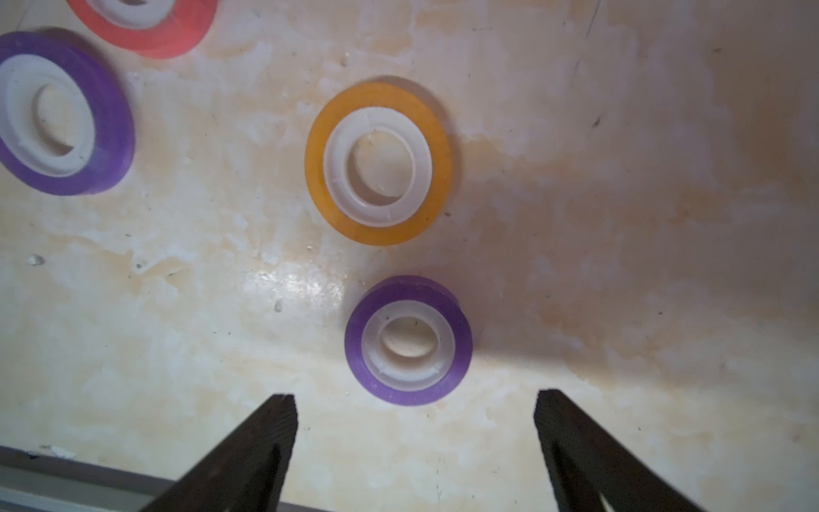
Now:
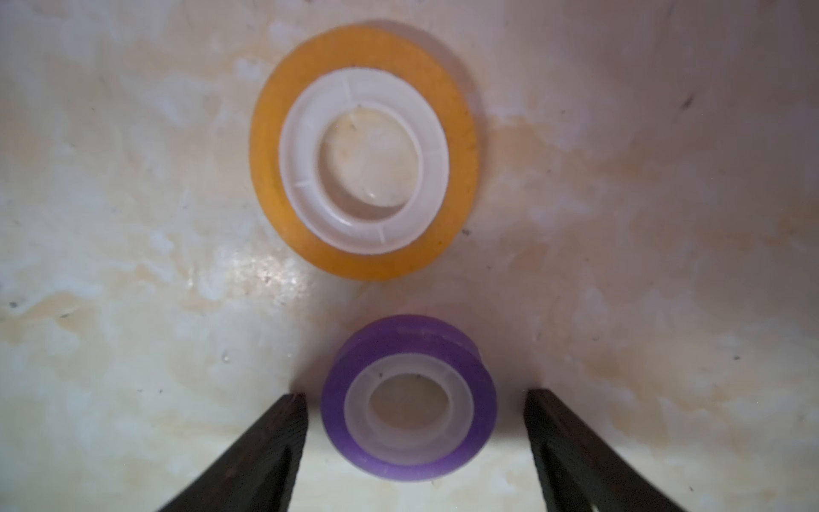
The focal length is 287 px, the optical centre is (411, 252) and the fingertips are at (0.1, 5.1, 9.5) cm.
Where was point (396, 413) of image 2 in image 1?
[399, 351]
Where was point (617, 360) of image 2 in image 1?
[565, 313]
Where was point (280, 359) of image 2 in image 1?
[316, 309]
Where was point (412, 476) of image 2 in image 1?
[410, 401]
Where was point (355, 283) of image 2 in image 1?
[370, 250]
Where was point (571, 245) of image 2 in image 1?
[523, 224]
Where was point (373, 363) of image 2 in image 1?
[381, 307]
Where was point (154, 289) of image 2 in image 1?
[232, 255]
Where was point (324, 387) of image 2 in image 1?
[346, 328]
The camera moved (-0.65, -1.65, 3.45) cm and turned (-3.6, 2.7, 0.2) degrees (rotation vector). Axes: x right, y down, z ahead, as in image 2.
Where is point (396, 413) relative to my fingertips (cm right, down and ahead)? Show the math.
Match in image 1: (399, 351)
Lens distortion: small
With the camera's turn undone = (399, 351) rotated by (3.6, -2.7, -0.2) degrees = (386, 332)
Shift in y = 332 − 413 = -81 px
Pixels from centre = 332 − 252 = 80 px
Depth = (focal length × move down − pixels from centre × move ahead) / shift = (287 × (-1.65) − 80 × 3.45) / (-81) = (-473.55 − 276) / (-81) = -749.55 / (-81) = 9.3 cm
Right of the camera ≈ -0.5 cm
Down from the camera ≈ 4.9 cm
Offset = (right, down, depth) − fingertips = (-0.5, 4.9, 9.3) − (0.1, 5.1, 9.5) = (-0.6, -0.2, -0.2) cm
Is that point where the fingertips would close? yes
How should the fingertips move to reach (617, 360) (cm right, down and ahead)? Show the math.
Match in image 1: (565, 313)
Lens distortion: small
With the camera's turn undone = (565, 313) rotated by (3.6, -2.7, -0.2) degrees = (547, 293)
Shift in x = 547 − 617 = -70 px
Pixels from centre = 547 − 411 = 136 px
Depth = (focal length × move right − pixels from centre × move ahead) / shift = (287 × (-0.65) − 136 × 3.45) / (-70) = (-186.55 − 469.2) / (-70) = -655.75 / (-70) = 9.4 cm
Right of the camera ≈ 6.7 cm
Down from the camera ≈ 3.3 cm
Offset = (right, down, depth) − fingertips = (6.7, 3.3, 9.4) − (0.1, 5.1, 9.5) = (6.6, -1.8, -0.1) cm
Is that point where the fingertips would close? no
